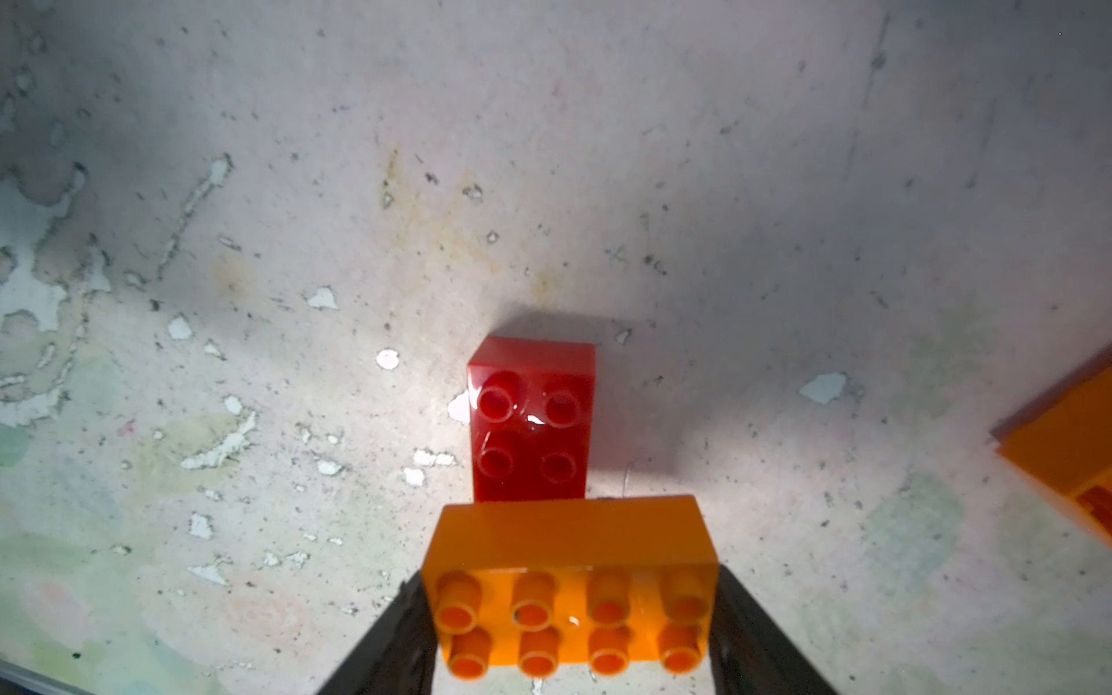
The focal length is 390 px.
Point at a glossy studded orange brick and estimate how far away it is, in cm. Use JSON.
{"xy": [558, 582], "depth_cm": 8.0}
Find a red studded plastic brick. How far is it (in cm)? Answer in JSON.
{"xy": [530, 380], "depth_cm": 9.5}
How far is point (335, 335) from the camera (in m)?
0.118
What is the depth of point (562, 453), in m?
0.099
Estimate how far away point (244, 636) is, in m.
0.172
